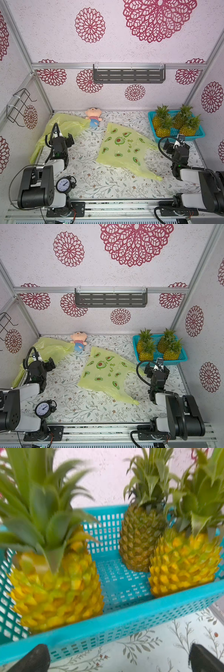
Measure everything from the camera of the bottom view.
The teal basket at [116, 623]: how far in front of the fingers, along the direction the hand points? 2.8 centimetres
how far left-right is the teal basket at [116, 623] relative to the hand 0.4 centimetres to the left
